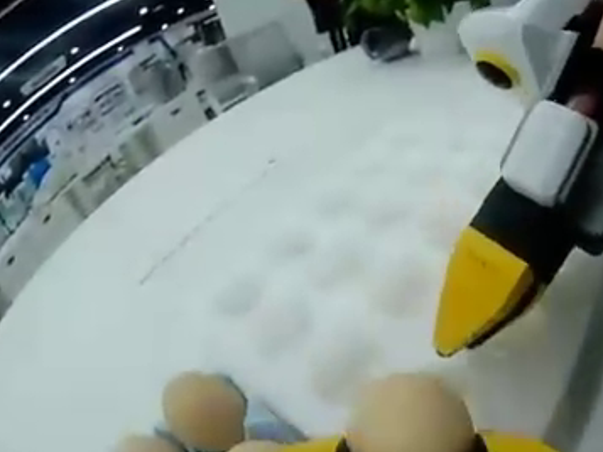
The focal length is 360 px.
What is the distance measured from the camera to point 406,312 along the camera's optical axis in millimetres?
171

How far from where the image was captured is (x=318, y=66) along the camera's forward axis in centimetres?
108.6

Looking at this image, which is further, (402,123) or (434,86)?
(434,86)

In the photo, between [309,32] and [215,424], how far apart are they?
2.900 m

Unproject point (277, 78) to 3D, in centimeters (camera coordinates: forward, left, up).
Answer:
(256.3, 23.2, 110.7)

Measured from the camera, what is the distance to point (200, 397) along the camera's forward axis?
0.160 m

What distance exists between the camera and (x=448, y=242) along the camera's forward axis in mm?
199

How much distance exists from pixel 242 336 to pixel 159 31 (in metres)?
5.523

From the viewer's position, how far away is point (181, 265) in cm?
38.1

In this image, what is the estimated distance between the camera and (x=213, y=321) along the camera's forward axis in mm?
230

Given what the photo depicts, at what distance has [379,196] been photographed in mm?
269

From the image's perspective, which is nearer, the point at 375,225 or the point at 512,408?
the point at 512,408

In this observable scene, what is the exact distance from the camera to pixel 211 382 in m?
0.169

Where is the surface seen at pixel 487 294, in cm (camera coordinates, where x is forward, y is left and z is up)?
(10.0, -5.8, -2.1)

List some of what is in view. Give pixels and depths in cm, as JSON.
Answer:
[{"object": "white table", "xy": [105, 314], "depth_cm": 38.7}, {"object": "tan egg", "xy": [407, 435], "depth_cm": 7.6}, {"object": "white egg tray", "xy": [342, 255], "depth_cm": 23.0}]

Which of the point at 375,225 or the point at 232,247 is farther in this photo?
the point at 232,247

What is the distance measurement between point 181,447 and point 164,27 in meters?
5.573

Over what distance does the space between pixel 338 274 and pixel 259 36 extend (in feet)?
9.015
